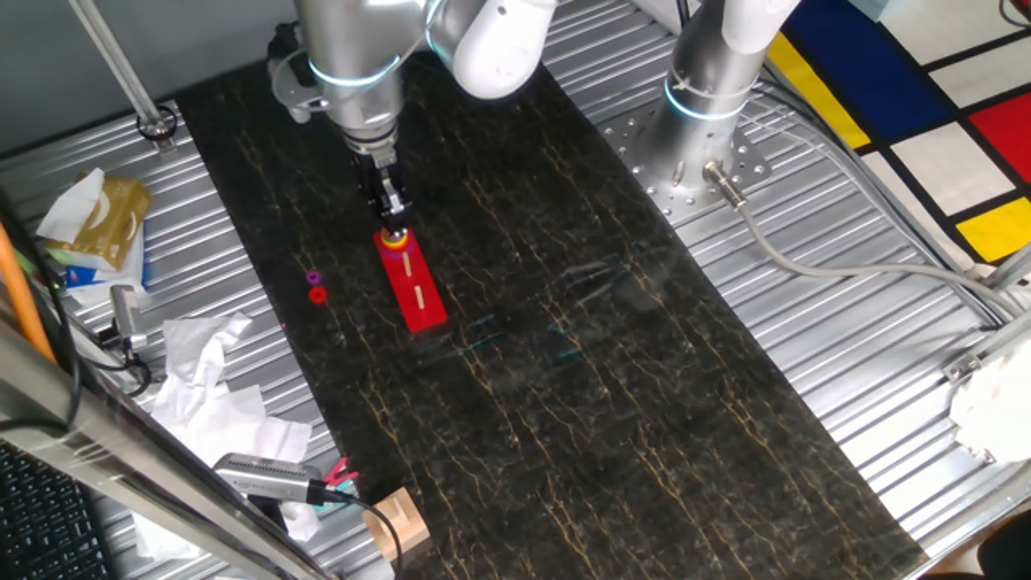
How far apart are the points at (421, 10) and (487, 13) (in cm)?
8.4
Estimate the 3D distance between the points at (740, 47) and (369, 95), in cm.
48.0
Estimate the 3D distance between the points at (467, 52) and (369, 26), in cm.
11.2
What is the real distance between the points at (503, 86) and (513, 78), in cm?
1.3
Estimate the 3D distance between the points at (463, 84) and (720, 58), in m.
0.407
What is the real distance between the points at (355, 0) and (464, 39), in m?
0.114
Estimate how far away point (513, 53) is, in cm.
73.4
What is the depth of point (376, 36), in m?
0.765
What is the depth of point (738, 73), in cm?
100.0
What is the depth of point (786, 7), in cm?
91.5
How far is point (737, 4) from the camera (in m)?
0.881
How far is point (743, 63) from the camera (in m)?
0.985
